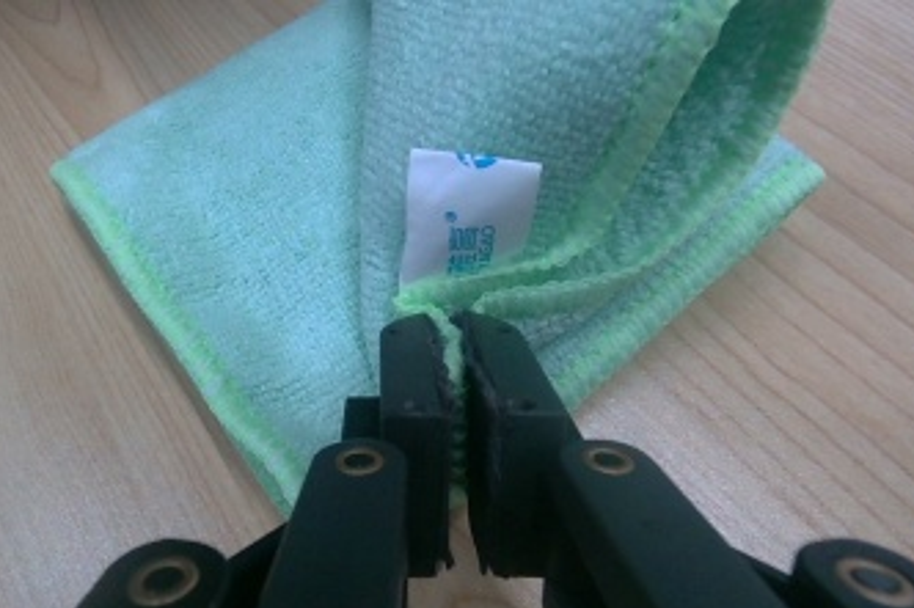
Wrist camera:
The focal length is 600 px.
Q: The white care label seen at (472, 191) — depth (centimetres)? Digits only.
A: 9.4
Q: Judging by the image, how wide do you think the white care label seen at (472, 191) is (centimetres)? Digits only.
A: 2.0
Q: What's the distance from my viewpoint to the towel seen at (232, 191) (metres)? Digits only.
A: 0.140
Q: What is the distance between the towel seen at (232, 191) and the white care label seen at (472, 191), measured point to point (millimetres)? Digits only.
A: 69
